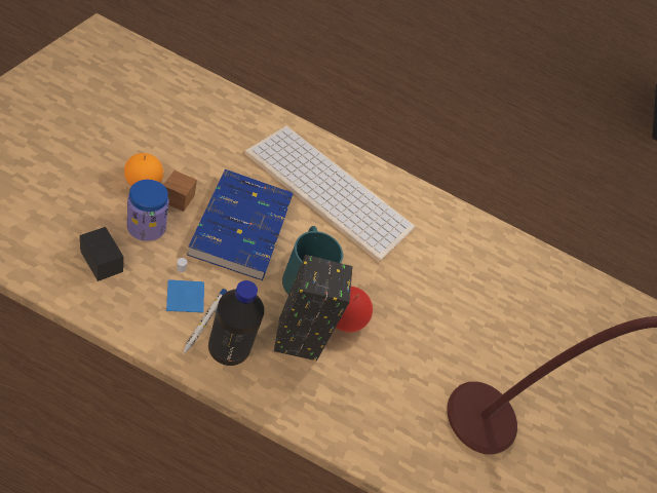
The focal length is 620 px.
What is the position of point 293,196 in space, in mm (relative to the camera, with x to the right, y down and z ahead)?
(-71, -100, 1231)

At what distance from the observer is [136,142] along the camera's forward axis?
1.206 meters

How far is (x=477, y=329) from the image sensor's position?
1156 mm

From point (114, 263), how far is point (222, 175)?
28.8 cm

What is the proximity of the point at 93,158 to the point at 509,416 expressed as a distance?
0.878 metres

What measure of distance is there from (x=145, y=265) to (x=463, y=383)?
58.0cm

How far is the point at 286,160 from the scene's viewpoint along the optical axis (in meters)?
1.268

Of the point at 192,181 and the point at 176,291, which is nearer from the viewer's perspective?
the point at 176,291

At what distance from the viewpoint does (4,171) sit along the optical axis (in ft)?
3.550

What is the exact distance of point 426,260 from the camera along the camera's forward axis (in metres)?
1.225

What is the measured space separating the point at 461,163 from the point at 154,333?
6.436ft

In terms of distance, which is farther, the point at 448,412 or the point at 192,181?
the point at 192,181

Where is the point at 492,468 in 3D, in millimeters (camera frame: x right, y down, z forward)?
(264, 358, 991)

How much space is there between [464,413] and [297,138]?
2.150 feet

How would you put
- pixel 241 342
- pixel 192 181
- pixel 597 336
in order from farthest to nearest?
pixel 192 181
pixel 241 342
pixel 597 336

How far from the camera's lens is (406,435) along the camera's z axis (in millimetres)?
985

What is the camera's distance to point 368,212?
1.238 meters

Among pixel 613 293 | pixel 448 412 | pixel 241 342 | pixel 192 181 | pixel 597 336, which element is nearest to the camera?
pixel 597 336

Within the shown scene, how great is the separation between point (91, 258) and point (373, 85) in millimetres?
2092

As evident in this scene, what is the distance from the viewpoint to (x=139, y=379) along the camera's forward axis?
1712 mm

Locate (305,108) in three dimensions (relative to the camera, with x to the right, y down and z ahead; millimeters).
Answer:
(-98, -586, 2611)

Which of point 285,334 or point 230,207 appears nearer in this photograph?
point 285,334

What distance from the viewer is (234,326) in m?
0.883
